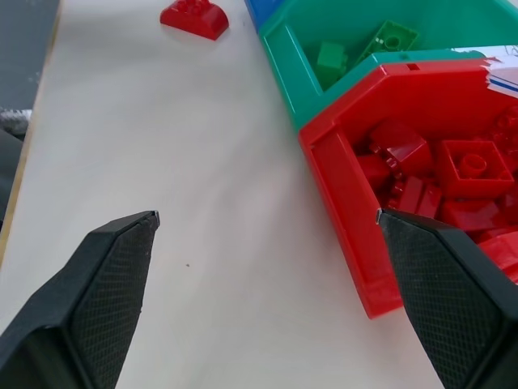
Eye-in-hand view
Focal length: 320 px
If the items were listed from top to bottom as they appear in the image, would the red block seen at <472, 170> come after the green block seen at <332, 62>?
yes

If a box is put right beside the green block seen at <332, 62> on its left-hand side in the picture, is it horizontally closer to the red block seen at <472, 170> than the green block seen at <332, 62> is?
no

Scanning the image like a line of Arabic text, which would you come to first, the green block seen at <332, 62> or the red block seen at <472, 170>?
the red block

